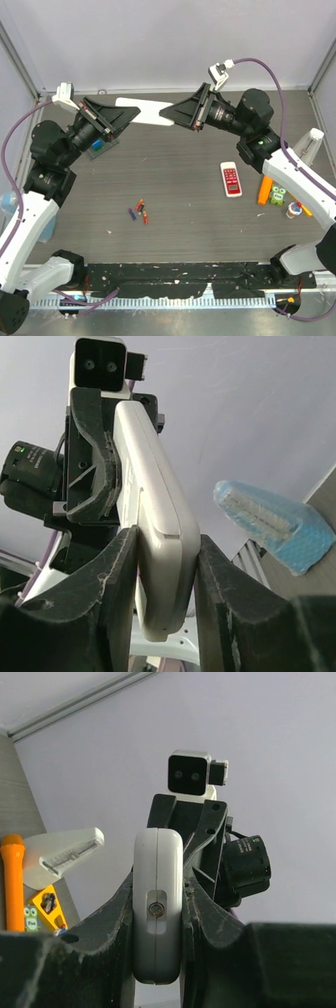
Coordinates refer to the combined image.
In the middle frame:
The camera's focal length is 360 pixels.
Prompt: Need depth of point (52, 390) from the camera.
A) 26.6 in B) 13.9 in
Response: A

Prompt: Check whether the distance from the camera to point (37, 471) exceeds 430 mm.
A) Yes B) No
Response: B

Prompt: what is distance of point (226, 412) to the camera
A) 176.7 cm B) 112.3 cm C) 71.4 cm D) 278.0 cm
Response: C

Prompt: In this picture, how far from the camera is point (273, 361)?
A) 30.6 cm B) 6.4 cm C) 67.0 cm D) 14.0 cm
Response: C

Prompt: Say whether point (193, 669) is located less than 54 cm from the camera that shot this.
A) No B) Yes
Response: A

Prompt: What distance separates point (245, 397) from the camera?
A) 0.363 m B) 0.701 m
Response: B

